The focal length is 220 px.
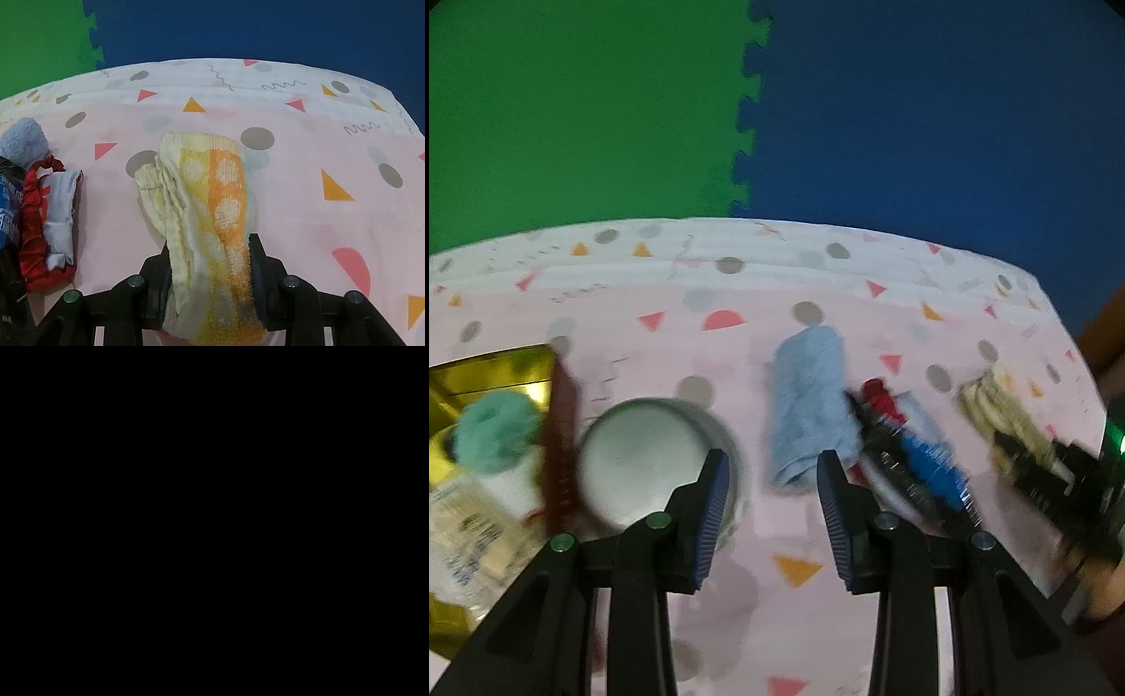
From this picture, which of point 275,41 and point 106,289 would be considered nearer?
point 106,289

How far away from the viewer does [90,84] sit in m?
0.31

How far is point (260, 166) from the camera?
0.17 meters

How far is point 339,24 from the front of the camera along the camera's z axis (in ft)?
0.84

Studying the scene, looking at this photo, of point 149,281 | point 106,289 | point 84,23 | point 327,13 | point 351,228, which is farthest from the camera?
point 84,23

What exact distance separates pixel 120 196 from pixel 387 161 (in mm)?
252

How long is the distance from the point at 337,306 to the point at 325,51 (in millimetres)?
378

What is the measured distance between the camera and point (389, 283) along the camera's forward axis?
97 mm

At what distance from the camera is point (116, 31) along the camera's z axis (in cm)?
31.0

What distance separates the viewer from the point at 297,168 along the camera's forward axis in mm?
168

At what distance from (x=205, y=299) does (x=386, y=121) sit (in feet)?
1.01

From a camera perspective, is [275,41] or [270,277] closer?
[270,277]

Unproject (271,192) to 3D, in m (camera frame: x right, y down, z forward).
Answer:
(0.042, 0.014, 0.152)

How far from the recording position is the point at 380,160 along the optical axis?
17.6cm

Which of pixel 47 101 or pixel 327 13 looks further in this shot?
pixel 47 101

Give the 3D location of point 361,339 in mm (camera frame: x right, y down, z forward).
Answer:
(46, 51, 41)

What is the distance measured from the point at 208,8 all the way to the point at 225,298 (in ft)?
1.21

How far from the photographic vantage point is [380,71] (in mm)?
290

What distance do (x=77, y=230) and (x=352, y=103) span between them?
0.34 metres

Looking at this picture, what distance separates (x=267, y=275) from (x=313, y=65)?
36.3 cm

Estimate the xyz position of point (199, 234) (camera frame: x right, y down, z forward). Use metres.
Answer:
(-0.005, 0.027, 0.095)

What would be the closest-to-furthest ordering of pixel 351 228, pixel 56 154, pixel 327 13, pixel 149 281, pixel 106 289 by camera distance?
pixel 149 281 → pixel 106 289 → pixel 351 228 → pixel 56 154 → pixel 327 13

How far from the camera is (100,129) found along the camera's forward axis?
215 millimetres
